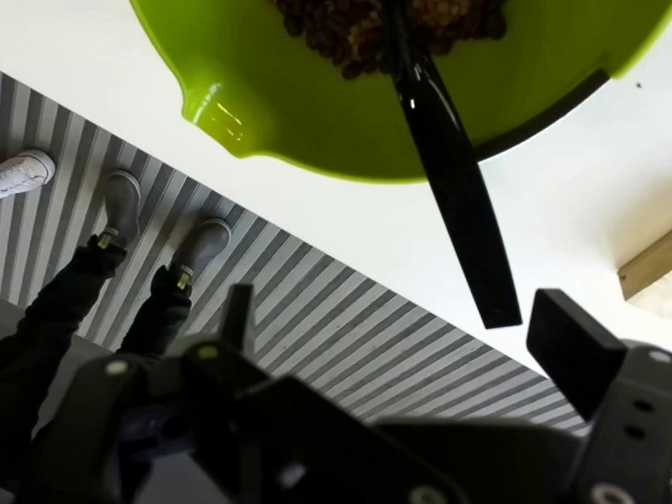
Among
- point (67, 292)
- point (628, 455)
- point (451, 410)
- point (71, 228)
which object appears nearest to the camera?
point (628, 455)

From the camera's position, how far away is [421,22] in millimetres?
249

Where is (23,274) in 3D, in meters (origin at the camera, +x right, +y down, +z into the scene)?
(-1.160, 0.085, 1.831)

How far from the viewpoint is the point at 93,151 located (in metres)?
1.34

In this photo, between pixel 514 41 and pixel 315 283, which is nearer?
pixel 514 41

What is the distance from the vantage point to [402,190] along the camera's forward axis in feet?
1.11

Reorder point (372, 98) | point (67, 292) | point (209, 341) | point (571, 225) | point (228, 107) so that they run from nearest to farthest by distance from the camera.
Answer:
point (209, 341) < point (228, 107) < point (372, 98) < point (571, 225) < point (67, 292)

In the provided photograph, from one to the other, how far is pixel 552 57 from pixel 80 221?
5.275ft

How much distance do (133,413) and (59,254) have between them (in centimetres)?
184.8

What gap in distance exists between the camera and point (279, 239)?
1.52 m

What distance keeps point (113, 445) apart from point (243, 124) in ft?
0.55

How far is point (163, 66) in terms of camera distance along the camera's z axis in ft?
0.99

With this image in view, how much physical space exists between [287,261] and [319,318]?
0.945ft

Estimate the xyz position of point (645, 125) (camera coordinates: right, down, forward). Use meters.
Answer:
(0.163, -0.067, 0.285)

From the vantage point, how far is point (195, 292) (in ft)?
5.83

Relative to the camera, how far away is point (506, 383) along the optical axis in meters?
1.84

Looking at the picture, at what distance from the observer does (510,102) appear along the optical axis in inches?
9.27

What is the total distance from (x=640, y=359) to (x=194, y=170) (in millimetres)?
299

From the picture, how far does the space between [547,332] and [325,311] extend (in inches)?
62.67

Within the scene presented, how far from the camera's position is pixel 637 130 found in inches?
11.31

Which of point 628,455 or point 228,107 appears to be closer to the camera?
point 628,455

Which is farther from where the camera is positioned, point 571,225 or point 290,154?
point 571,225

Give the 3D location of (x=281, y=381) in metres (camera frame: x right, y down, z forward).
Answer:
(-0.010, 0.025, 0.097)
